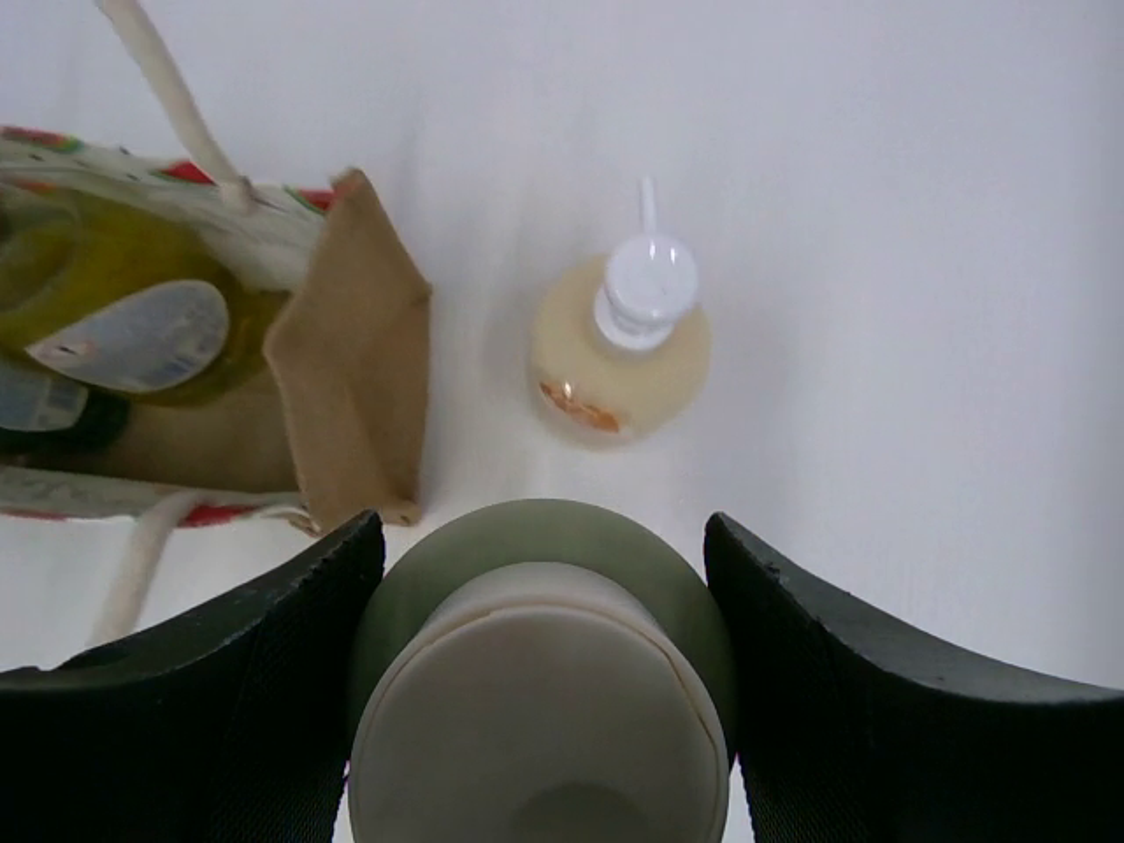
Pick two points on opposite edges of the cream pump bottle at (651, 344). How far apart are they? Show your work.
Physical size ≈ 7.2 cm
Opposite edges: (567, 272), (700, 386)
Size in pixels = √((700 - 567)² + (386 - 272)²) = 175 px
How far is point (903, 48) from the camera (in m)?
0.43
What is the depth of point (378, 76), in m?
0.41
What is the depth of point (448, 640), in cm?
8.2
